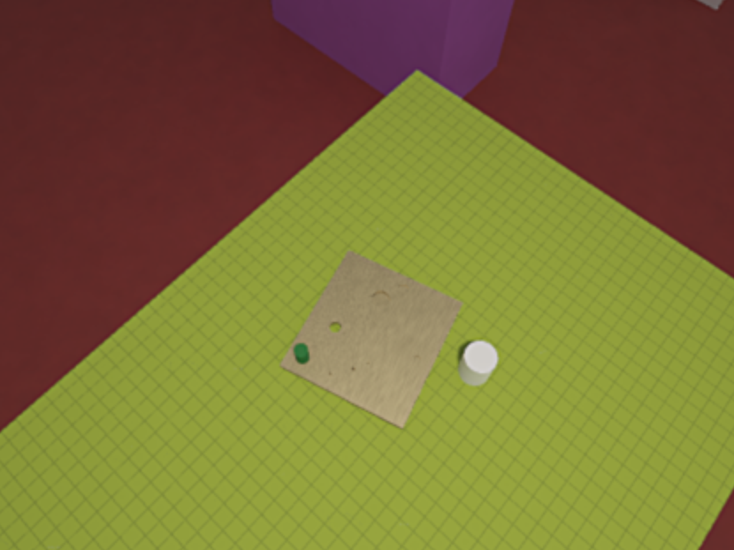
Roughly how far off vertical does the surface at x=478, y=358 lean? 89 degrees.
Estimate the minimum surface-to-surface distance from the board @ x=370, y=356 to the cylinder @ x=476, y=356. 3.2 cm.
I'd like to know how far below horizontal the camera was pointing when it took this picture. 64 degrees.
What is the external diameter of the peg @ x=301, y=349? 2.0 cm.
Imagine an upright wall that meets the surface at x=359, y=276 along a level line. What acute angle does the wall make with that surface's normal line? 0 degrees.
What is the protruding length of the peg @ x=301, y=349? 3.0 cm.
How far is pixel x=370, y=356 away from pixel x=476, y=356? 14.7 cm.
